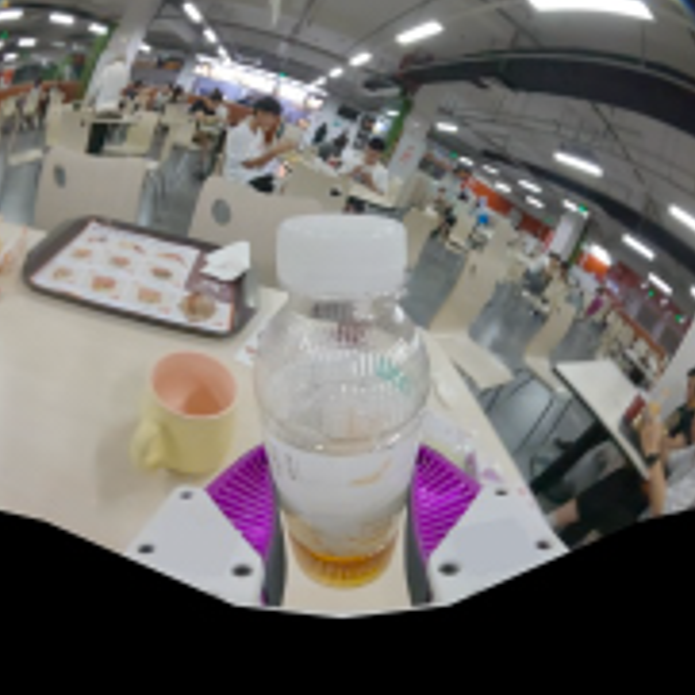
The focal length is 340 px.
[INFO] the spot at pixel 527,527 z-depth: 76 millimetres
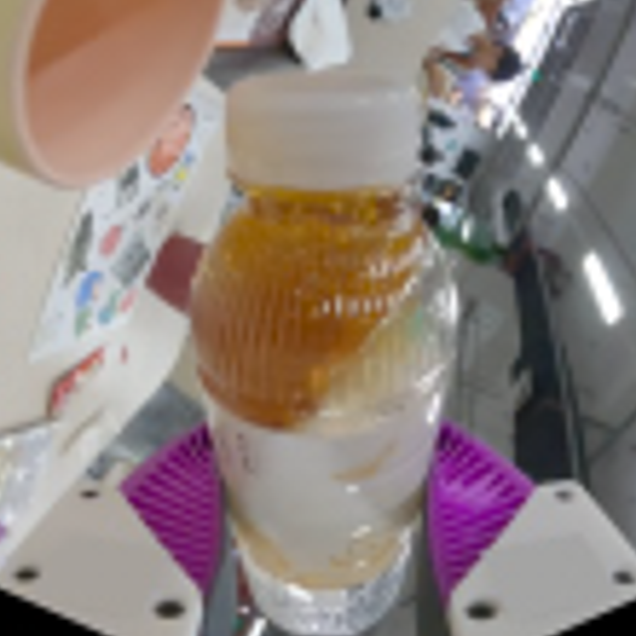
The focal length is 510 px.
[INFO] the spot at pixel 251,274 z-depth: 83 millimetres
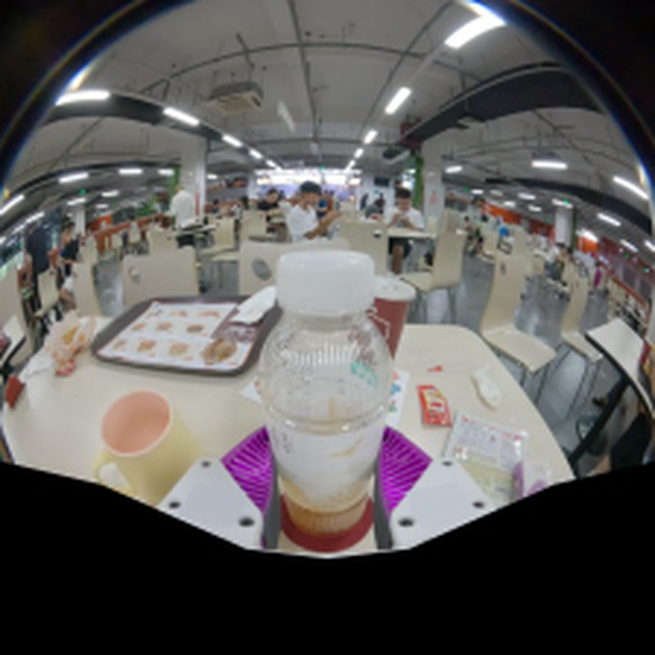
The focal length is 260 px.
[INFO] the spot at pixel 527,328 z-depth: 2309 millimetres
